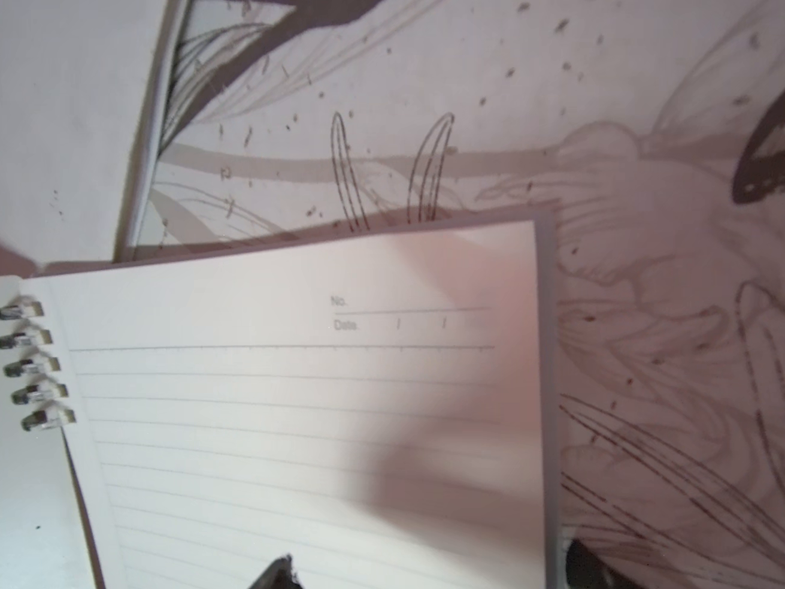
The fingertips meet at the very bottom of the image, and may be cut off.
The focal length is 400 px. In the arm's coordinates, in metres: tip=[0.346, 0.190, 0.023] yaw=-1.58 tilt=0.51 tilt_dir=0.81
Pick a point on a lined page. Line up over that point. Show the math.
Lined page: pixel (305, 393)
Where the gripper would land: (452, 554)
Error right in the image ≈ -0.043 m
Error up in the image ≈ 0.037 m
Image right, in the arm's axes = (cos(yaw), sin(yaw)) = (cos(-1.58), sin(-1.58)) = (-0.009, -1.000)
Image up, in the arm's axes = (-sin(yaw), cos(yaw)) = (1.000, -0.009)
Move = error right · image right + error up · image up = -0.043 · (-0.009, -1.000) + 0.037 · (1.000, -0.009) = (0.037, 0.043) m
Target = tip + move = (0.346, 0.190) + (0.037, 0.043) = (0.383, 0.233) m
Length of the move = √(0.037² + 0.043²) = 0.057 m
Lined up already (within 0.02 m)? 0.057 ≥ 0.02, so no
